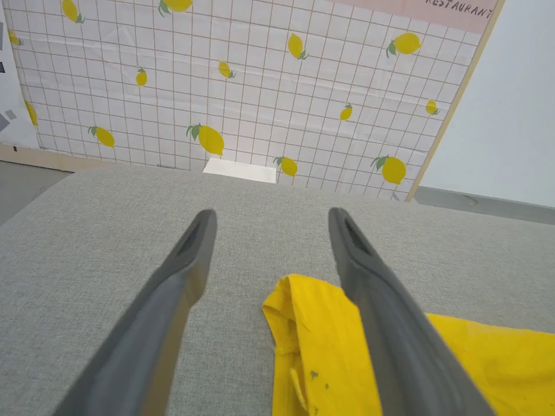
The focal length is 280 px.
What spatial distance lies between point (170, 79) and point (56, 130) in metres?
0.44

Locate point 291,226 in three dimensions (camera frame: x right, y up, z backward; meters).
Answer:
(0.016, -0.020, -0.321)

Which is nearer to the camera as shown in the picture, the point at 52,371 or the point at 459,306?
the point at 52,371

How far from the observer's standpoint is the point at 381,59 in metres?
0.74

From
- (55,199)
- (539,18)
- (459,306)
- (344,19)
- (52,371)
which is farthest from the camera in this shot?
(539,18)

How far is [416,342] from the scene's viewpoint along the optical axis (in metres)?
0.06

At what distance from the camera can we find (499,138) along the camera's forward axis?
3.452ft

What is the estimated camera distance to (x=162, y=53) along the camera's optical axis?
72.7cm

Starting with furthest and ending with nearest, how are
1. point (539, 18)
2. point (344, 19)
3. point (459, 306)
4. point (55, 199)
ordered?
point (539, 18) → point (344, 19) → point (55, 199) → point (459, 306)

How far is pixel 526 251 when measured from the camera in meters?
0.36

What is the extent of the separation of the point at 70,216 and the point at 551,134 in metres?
1.47

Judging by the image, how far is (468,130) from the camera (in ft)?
3.39

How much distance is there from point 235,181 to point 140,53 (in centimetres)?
59.1

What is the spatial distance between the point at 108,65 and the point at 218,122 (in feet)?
1.11

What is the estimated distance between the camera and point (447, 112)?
0.82 m

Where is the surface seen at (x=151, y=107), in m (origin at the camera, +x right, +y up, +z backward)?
(-0.375, 0.302, -0.812)

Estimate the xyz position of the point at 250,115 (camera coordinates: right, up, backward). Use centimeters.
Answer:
(-8.1, 27.5, -82.9)

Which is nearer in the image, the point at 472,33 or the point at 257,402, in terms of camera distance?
the point at 257,402

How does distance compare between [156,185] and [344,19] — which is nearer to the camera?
[156,185]

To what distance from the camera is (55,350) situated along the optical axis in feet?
0.58

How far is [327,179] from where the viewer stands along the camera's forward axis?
95.1cm

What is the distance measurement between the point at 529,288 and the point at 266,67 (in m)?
0.71

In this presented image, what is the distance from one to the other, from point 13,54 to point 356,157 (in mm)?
1051
